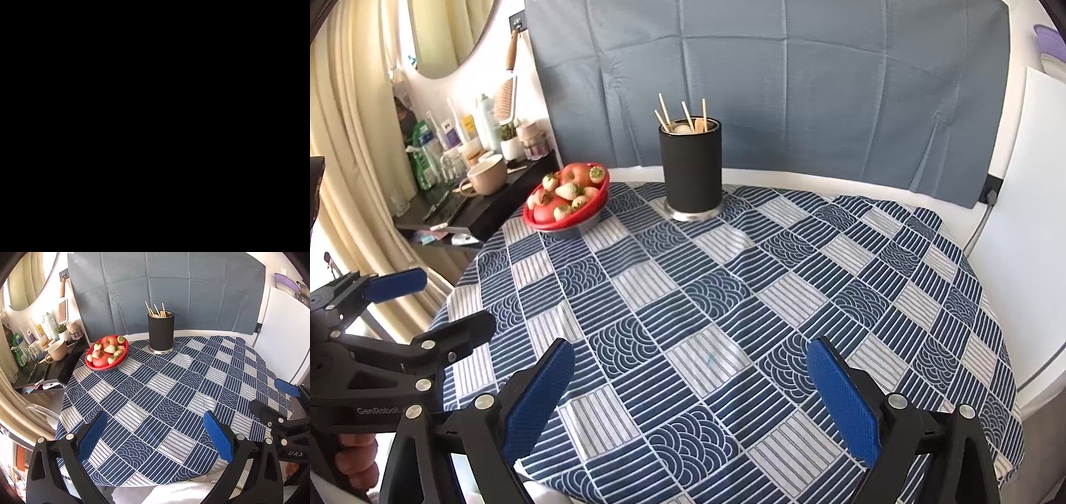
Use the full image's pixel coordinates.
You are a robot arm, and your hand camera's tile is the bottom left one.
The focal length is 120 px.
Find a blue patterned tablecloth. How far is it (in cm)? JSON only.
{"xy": [174, 399], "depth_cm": 35.4}
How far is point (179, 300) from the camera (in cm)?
50.3
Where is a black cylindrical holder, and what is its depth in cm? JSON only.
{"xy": [161, 332], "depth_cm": 43.8}
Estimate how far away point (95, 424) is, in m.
0.086
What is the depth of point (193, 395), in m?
0.360
